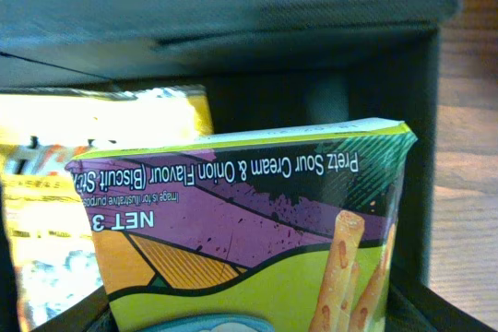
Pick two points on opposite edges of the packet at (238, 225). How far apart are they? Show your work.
Real size ≈ 6.7 cm
Edge pixels: (91, 227), (394, 224)
Size in the image = √((394 − 91)² + (227 − 224)²) = 303 px
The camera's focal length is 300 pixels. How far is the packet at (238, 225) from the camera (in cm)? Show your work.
Distance = focal length × real size ÷ size in the image = 300 × 6.7 ÷ 303 = 6.6 cm
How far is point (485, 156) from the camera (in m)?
0.165
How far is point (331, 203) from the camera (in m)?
0.067
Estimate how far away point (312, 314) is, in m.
0.070
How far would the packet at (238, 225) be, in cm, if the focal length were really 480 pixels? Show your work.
Distance = focal length × real size ÷ size in the image = 480 × 6.7 ÷ 303 = 10.6 cm
